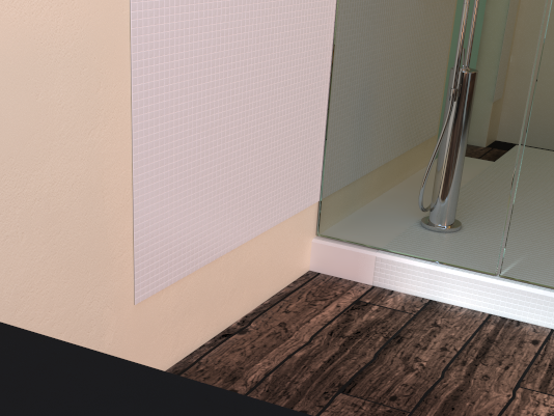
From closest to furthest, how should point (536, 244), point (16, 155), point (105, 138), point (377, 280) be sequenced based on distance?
point (16, 155), point (105, 138), point (536, 244), point (377, 280)

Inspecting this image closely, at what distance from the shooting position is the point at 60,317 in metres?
2.09

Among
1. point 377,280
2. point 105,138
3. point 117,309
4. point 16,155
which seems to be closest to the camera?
point 16,155

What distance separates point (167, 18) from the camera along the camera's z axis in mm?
2197

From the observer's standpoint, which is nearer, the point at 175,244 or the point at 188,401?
the point at 188,401

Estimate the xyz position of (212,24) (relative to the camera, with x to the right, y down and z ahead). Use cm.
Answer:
(-16, -46, 237)

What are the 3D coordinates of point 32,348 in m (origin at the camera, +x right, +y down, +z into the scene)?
(-0.27, 0.15, 1.02)

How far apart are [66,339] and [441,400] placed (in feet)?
3.33

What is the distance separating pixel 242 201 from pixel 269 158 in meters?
0.18

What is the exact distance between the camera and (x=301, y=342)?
9.06ft

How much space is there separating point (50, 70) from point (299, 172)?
1.26m

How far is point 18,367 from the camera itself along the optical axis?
97 cm

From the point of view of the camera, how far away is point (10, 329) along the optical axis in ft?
3.47

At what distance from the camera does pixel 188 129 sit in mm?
2374

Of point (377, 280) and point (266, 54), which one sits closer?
point (266, 54)

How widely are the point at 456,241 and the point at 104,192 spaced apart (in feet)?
4.40

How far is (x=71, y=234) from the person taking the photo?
2.06 meters

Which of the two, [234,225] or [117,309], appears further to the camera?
[234,225]

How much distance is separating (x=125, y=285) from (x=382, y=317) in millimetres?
992

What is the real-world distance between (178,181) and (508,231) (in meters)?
1.14

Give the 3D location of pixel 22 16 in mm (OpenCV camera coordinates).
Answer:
(-473, -355, 1794)

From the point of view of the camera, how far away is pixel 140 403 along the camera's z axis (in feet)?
3.01

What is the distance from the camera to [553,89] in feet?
8.95
